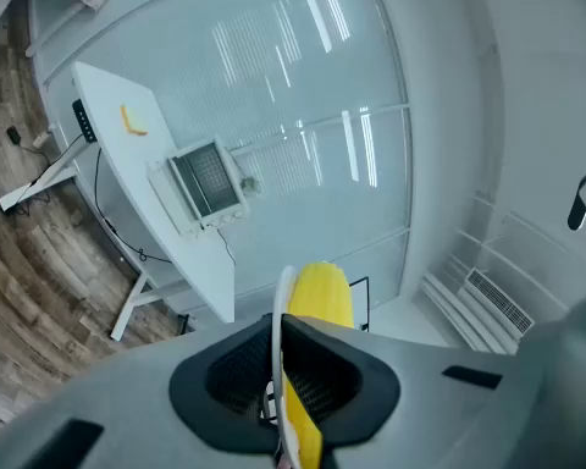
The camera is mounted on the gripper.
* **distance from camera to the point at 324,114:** 1013 mm.
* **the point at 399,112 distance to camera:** 1120 mm.
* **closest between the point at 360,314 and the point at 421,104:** The point at 421,104.
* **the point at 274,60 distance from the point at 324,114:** 435 mm.
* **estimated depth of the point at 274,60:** 787 mm.
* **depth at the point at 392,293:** 2165 mm.
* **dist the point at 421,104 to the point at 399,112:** 217 mm.
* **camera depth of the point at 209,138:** 698 mm.
